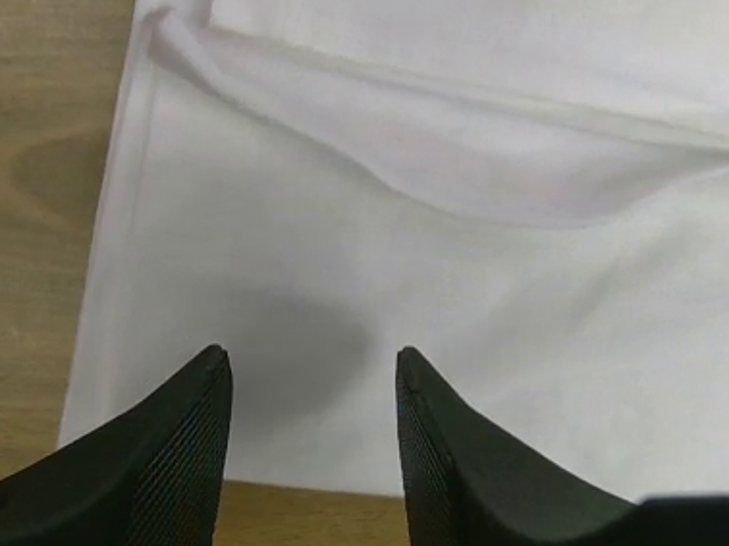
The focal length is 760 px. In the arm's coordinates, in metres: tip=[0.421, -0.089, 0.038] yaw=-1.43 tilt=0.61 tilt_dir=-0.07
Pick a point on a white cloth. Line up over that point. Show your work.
White cloth: at (693, 298)
Going straight down, the gripper lands at: (298, 326)
Error right in the image ~ 0.093 m
Error up in the image ~ 0.004 m
Image right, in the arm's axes = (cos(yaw), sin(yaw)) = (cos(-1.43), sin(-1.43)) = (0.140, -0.990)
Image up, in the arm's axes = (-sin(yaw), cos(yaw)) = (0.990, 0.140)
Move = error right * image right + error up * image up = 0.093 * (0.140, -0.990) + 0.004 * (0.990, 0.140) = (0.017, -0.092) m
Goal = tip + move = (0.421, -0.089) + (0.017, -0.092) = (0.438, -0.181) m
Distance to move = sqrt(0.017**2 + (-0.092)**2) = 0.094 m
Lined up already (within 0.02 m)? 0.094 >= 0.02, so no
